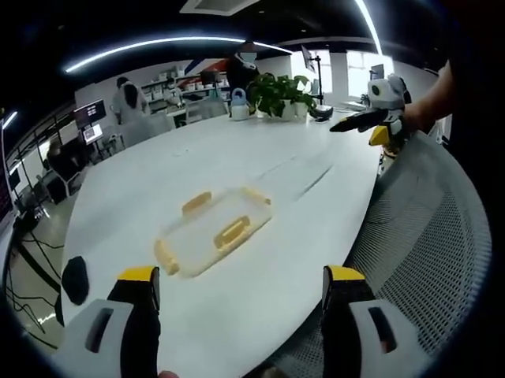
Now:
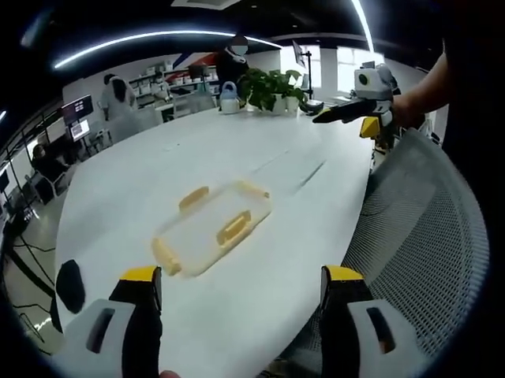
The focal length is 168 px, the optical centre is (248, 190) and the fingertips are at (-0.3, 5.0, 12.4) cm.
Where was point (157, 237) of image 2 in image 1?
[160, 239]
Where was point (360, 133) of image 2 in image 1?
[370, 141]
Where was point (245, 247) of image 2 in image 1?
[244, 251]
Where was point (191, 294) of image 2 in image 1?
[187, 293]
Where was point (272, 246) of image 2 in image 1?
[270, 251]
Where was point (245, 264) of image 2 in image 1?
[242, 267]
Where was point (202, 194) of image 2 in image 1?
[205, 199]
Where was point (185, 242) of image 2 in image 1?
[186, 244]
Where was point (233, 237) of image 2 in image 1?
[231, 241]
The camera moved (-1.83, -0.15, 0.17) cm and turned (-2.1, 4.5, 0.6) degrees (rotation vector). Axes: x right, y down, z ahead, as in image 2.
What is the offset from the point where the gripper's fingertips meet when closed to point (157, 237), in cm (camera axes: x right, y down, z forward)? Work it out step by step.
In image 1: (160, 239)
Lens distortion: large, but it mostly cancels out here
Without the rotation = (160, 239) rotated by (2.1, -4.5, -0.6) degrees = (144, 235)
Disparity in x = 144 - 157 = -13 px
Pixels from centre = 144 - 248 = -104 px
Depth = (focal length * move right - pixels from centre * move ahead) / disparity = (168 * (-1.83) - (-104) * 0.17) / (-13) = (-307.44 - (-17.68)) / (-13) = -289.76 / (-13) = 22.3 cm
Right of the camera: about -14.0 cm
Down from the camera: about 7.2 cm
From the fingertips = (right, down, depth) - fingertips = (-14.0, 7.2, 22.3) - (-0.3, 5.0, 12.4) = (-13.7, 2.2, 9.9) cm
Between the fingers? no
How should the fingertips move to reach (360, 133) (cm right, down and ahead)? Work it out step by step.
In image 1: (370, 141)
Lens distortion: too large to triangulate
Depth by eye: about 19.2 cm
Right of the camera: about 16.3 cm
Down from the camera: about -8.3 cm
From the fingertips = (right, down, depth) - fingertips = (16.3, -8.3, 19.2) - (-0.3, 5.0, 12.4) = (16.6, -13.3, 6.8) cm
Between the fingers? no
